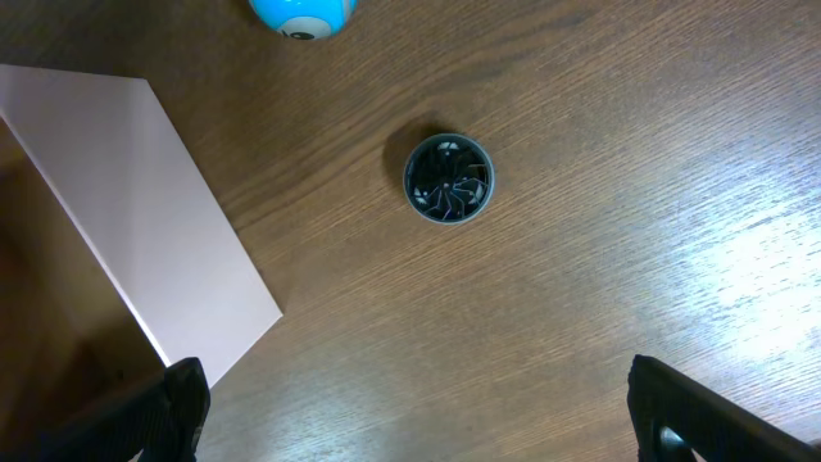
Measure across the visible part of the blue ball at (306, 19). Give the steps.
True size: about 4.3 cm
Opposite edges: (262, 19), (347, 19)
Apparent size = 347 - 262 = 85 px
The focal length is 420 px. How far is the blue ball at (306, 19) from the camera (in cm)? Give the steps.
Distance from the camera = focal length * true size / apparent size = 420 * 4.3 / 85 = 21.2 cm
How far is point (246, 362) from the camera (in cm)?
32.8
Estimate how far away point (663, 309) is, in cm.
26.1
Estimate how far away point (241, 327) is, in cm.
26.3
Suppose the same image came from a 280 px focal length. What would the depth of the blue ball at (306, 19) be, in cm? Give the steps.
Distance from the camera = focal length * true size / apparent size = 280 * 4.3 / 85 = 14.2 cm
